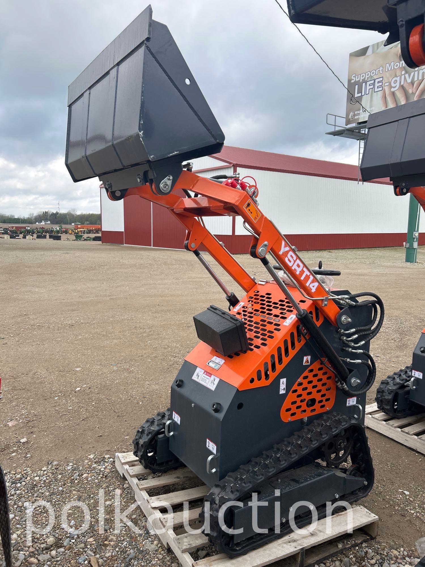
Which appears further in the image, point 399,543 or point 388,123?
point 388,123

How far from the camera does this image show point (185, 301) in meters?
9.88

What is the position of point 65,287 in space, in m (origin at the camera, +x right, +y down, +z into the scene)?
(-3.97, 0.11, 11.81)

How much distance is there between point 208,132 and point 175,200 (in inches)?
24.4

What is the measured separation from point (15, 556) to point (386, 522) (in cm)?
242

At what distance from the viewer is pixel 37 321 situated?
8.20 metres

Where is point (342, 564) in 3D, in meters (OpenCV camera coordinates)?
(0.79, 1.70, 2.65)

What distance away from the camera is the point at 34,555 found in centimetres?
268

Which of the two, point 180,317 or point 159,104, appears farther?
point 180,317

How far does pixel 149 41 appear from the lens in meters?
2.38

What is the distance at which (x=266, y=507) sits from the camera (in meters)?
2.55

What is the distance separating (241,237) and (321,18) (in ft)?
62.3

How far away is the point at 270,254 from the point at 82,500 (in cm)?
225

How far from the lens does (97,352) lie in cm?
640

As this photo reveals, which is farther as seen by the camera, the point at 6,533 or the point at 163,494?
the point at 163,494

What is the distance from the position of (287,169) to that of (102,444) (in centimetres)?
2093

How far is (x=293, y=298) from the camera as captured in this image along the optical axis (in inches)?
115

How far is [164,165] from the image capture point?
258 cm

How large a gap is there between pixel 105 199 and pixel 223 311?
29.7m

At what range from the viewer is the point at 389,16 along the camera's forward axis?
2.06m

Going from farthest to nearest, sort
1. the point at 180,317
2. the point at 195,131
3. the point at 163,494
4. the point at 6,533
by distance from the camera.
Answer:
the point at 180,317
the point at 163,494
the point at 195,131
the point at 6,533

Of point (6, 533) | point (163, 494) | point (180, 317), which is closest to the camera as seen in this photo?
point (6, 533)

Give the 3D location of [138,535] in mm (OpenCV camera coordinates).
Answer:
(-482, 1636, 2844)
